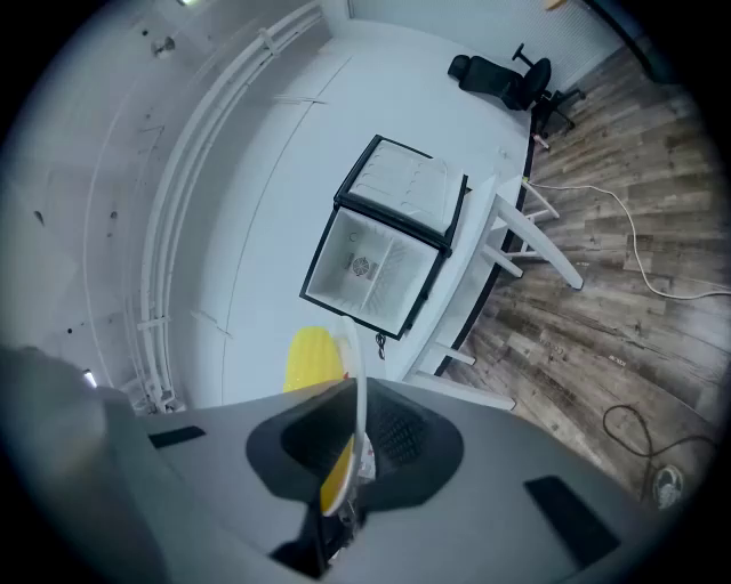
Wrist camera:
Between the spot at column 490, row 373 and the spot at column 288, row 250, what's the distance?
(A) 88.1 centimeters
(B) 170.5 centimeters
(B) 170.5 centimeters
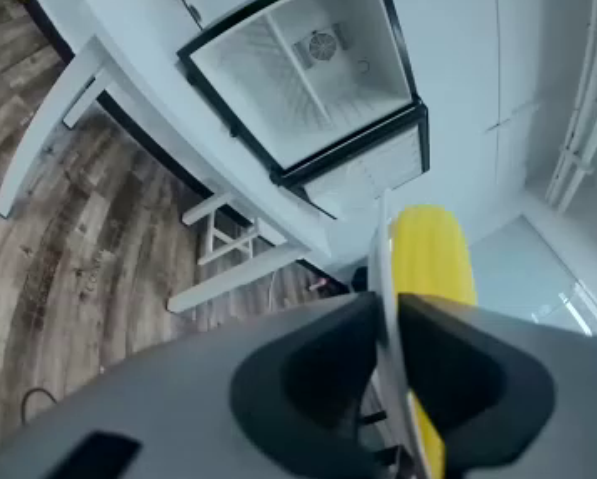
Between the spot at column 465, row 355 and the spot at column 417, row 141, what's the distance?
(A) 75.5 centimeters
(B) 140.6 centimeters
(A) 75.5 centimeters
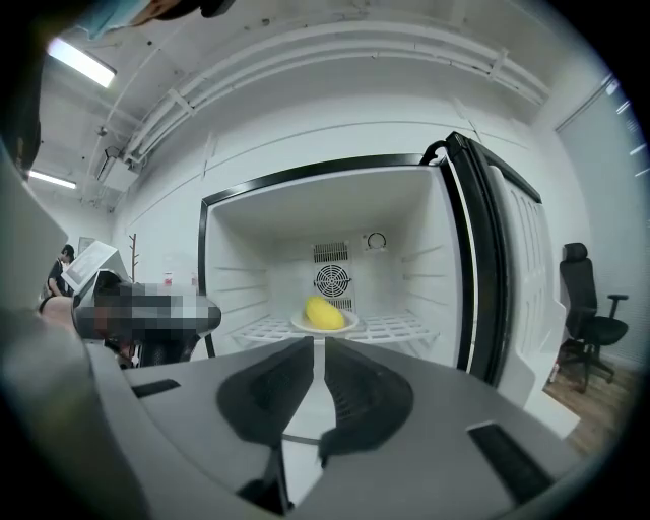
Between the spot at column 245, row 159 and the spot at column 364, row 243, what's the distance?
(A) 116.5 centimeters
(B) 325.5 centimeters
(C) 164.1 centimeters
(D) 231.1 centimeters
(A) 116.5 centimeters
